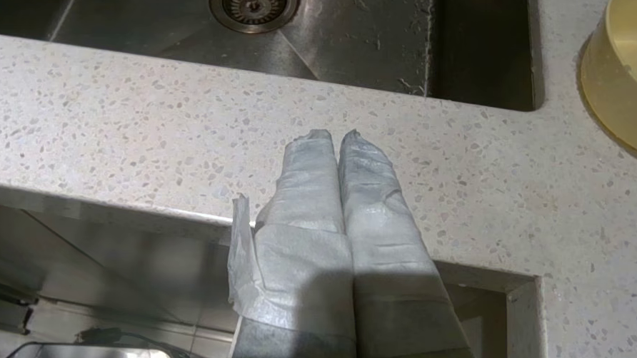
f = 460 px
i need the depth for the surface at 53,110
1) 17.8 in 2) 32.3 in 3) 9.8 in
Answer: 3
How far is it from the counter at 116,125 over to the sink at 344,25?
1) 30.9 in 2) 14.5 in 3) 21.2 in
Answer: 2
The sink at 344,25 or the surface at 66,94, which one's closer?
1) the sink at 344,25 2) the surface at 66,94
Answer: 2
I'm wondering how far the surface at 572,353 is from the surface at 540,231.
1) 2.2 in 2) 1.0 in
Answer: 1
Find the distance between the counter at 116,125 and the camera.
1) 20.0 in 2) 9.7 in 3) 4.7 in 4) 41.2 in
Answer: 2
